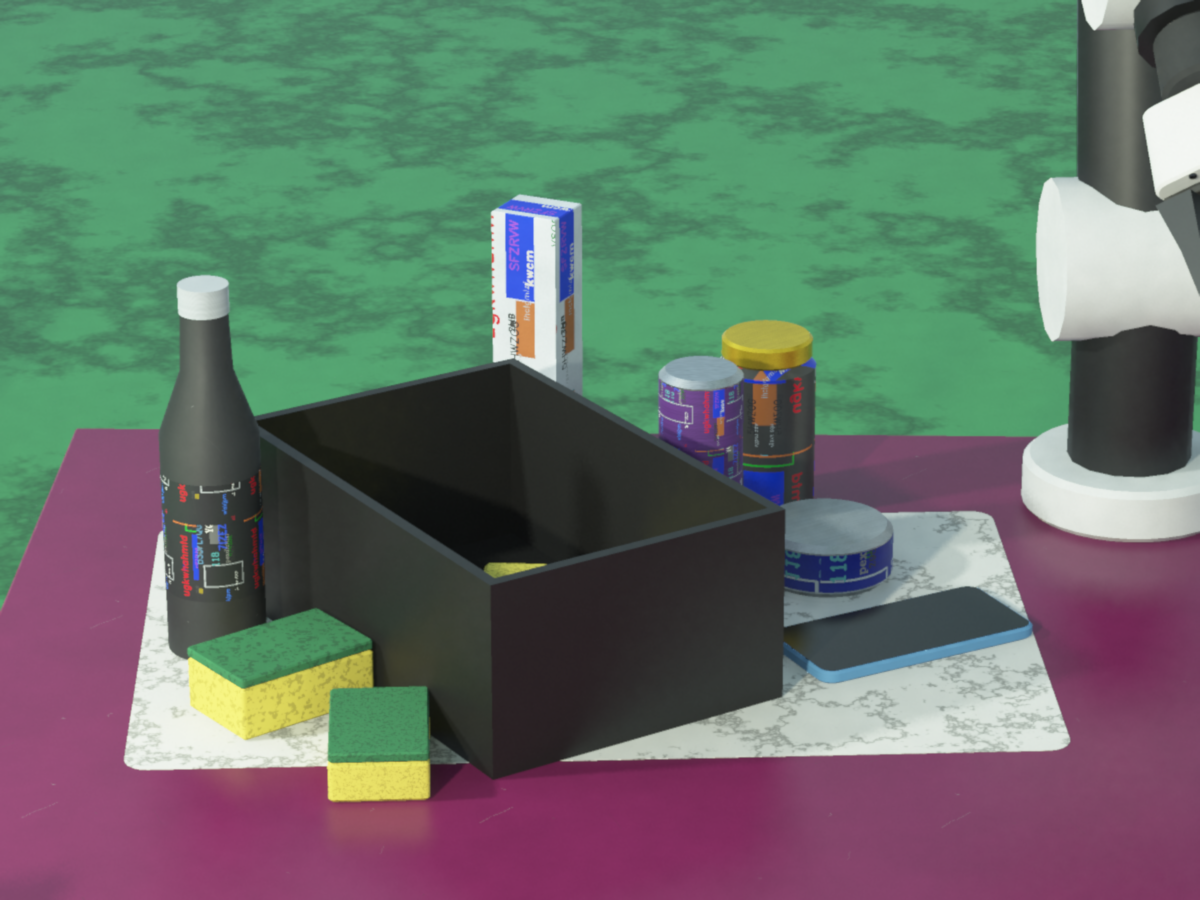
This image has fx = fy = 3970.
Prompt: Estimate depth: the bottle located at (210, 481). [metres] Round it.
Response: 2.3 metres

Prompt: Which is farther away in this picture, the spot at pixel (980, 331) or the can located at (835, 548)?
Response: The spot at pixel (980, 331)

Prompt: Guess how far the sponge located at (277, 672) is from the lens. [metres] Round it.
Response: 2.3 metres

